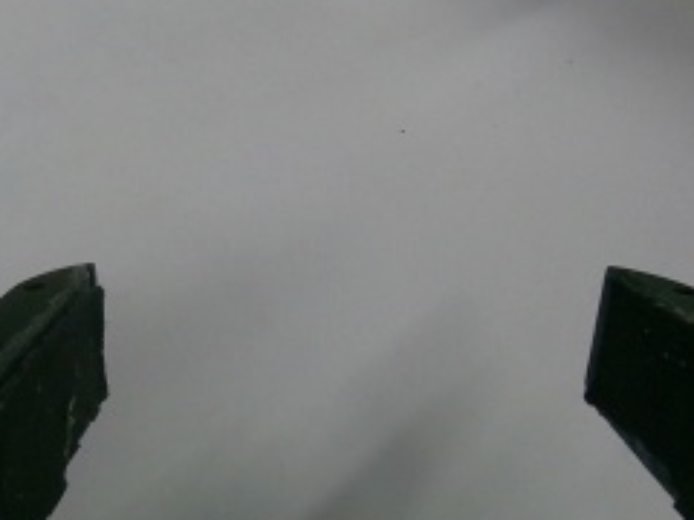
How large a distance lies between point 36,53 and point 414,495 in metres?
0.17

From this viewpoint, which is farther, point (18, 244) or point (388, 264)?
point (388, 264)

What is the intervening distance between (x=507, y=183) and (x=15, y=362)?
177 mm

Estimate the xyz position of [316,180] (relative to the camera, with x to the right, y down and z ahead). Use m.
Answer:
(-0.010, -0.024, 0.193)

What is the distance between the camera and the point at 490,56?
256mm

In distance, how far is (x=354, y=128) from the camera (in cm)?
21.1

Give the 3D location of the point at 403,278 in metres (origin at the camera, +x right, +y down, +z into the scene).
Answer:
(0.015, 0.005, 0.179)

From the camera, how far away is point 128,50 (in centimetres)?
20.5

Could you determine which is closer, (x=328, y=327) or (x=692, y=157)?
(x=328, y=327)

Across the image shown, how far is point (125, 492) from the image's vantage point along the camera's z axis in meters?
0.13

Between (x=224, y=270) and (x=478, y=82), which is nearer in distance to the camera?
(x=224, y=270)

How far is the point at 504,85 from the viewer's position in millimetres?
247

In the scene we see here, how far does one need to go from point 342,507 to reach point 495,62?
0.612 ft

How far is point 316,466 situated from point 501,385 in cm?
5.5

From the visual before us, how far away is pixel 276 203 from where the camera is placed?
0.18 m

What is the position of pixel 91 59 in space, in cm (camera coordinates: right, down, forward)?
(-8.4, -6.6, 19.8)

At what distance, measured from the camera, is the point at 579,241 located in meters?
0.21

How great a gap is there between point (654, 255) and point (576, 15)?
0.448ft

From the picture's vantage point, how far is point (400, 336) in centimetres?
16.8

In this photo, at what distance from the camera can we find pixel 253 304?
16.2cm

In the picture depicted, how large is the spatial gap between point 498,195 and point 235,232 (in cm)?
8.9

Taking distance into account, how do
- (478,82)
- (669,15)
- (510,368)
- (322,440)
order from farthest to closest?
(669,15)
(478,82)
(510,368)
(322,440)

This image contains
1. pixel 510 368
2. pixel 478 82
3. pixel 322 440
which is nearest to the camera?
pixel 322 440
